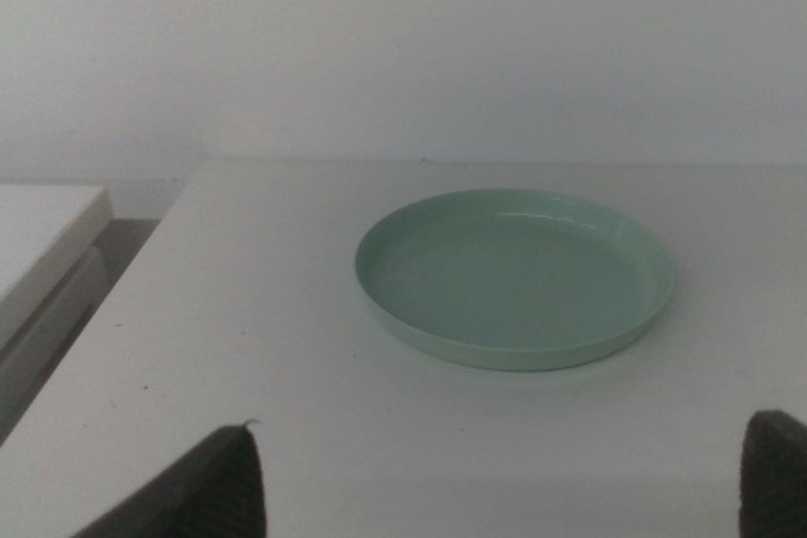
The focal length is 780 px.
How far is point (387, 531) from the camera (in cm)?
31.6
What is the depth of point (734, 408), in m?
0.382
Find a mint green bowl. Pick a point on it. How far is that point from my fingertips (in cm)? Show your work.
Where the fingertips would meet: at (502, 479), depth ≈ 11.9 cm
Mint green bowl: at (518, 276), depth ≈ 47.9 cm
Forward = object depth − fingertip depth = 47.9 − 11.9 = 36.0 cm
Right of the fingertips ≈ 2.2 cm
Down from the fingertips ≈ -3.0 cm
Distance = √(forward² + right² + down²) = √(36.0² + 2.2² + (-3.0)²) = 36.2 cm
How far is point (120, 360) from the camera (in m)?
0.408
